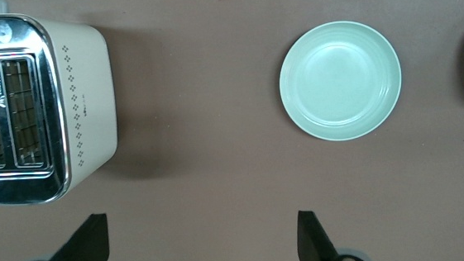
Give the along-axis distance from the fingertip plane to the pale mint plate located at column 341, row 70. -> approx. 39 centimetres
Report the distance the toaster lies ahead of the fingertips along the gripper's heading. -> approx. 24 centimetres
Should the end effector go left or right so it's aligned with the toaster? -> left
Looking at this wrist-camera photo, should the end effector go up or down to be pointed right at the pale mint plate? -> up
